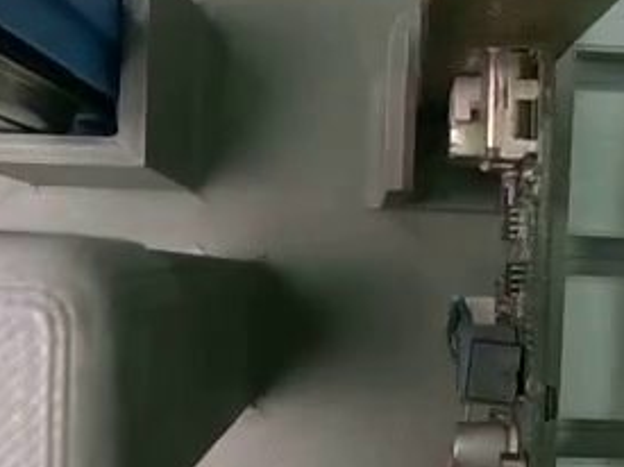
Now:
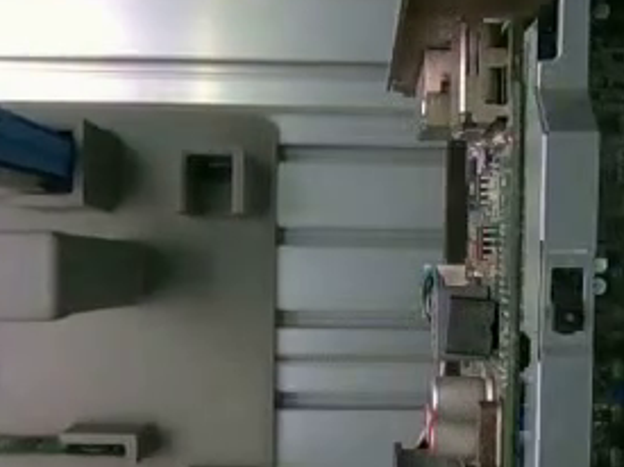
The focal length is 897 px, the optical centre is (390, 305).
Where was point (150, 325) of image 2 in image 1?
[277, 453]
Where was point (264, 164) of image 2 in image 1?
hidden
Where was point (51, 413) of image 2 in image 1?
out of view
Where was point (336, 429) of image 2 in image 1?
out of view
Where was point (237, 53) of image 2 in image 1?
out of view
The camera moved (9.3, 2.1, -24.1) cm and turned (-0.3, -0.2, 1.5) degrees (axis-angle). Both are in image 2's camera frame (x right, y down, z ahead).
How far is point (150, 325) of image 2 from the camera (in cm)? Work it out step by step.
Match in image 1: (277, 453)
Lens distortion: small
With the camera's turn undone = (277, 453) rotated by (0.3, 0.2, -1.5) degrees = (284, 451)
Parallax in x = 284 - 150 = 134 px
Pixels from centre = 284 - 390 = -106 px
Depth = (focal length × move right - pixels from centre × move ahead) / parallax = (897 × 9.3 - (-106) × (-24.1)) / 134 = (8342.1 - 2554.6) / 134 = 5787.5 / 134 = 43.2 cm
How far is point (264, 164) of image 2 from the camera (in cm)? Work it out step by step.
Match in image 1: hidden, so can't triangulate
Depth by eye ≈ 42.6 cm
